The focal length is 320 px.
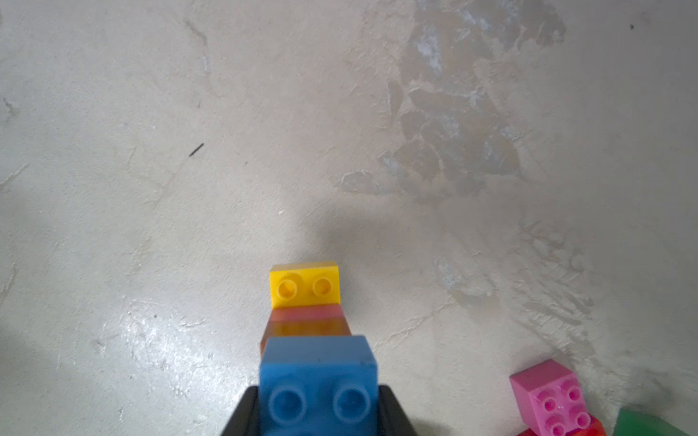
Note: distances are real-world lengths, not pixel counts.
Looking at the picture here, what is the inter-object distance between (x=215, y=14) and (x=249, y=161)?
88 millimetres

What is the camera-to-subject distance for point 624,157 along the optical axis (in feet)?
0.775

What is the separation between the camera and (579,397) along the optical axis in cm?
20.7

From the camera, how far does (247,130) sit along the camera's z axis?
200 mm

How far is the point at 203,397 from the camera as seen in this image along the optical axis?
197mm

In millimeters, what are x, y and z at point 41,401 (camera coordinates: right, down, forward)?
(-193, 107, 182)

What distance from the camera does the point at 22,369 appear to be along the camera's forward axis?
0.181 meters

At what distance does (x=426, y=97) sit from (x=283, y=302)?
15.2 centimetres

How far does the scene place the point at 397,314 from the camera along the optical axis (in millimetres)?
215

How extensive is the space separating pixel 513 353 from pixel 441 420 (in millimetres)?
64

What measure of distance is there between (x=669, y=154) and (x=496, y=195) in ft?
0.404

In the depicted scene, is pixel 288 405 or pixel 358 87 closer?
pixel 288 405

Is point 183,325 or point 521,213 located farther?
point 521,213

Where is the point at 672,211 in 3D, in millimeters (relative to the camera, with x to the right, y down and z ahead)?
(219, -4, 241)

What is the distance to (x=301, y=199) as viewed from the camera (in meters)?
0.206

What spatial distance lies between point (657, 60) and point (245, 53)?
274mm

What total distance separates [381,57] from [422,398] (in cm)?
21.0

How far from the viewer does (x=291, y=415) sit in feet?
0.264

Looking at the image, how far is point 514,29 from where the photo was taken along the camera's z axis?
0.739ft

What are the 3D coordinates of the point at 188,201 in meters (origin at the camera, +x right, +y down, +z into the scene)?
(-0.101, -0.010, 0.195)
